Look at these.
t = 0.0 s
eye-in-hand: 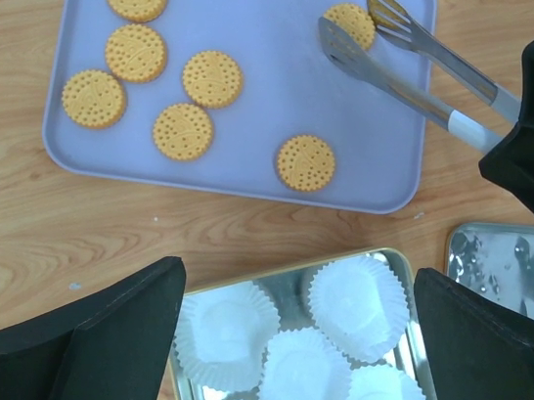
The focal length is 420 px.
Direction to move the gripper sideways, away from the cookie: right.
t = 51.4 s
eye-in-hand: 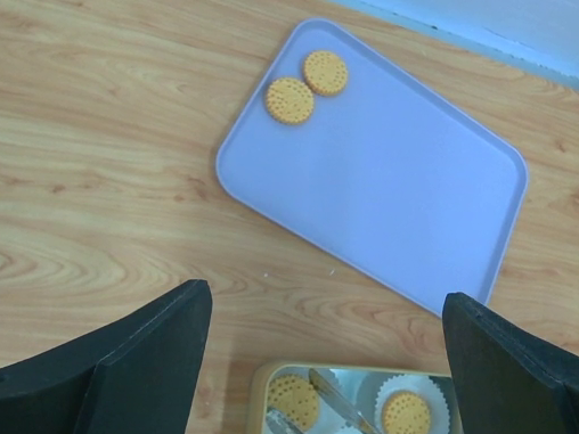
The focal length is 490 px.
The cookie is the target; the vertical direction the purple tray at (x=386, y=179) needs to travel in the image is up.
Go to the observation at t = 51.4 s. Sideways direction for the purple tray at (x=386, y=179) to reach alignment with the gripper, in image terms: left.
